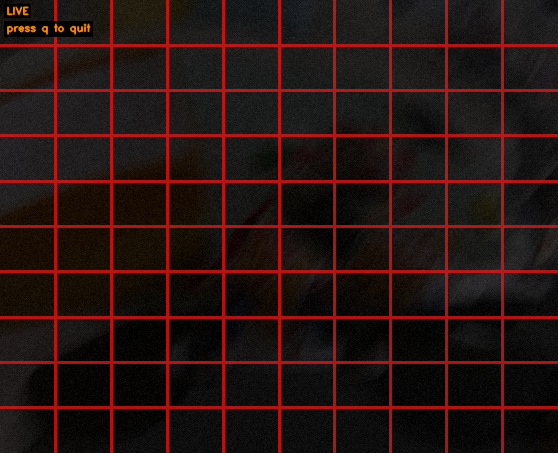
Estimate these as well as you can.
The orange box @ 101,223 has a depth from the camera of 9.9 cm.
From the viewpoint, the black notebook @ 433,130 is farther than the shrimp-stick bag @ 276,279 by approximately 30.3 cm.
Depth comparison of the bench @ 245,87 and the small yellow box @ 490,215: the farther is the bench.
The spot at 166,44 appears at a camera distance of 48.4 cm.
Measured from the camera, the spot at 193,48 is 48.9 cm away.
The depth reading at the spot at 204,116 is 31.7 cm.
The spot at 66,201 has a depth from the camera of 7.9 cm.
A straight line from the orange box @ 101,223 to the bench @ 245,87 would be 38.7 cm long.
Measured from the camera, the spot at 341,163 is 23.9 cm away.
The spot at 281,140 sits 28.5 cm from the camera.
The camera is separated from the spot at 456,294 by 21.9 cm.
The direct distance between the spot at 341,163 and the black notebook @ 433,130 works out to 36.3 cm.
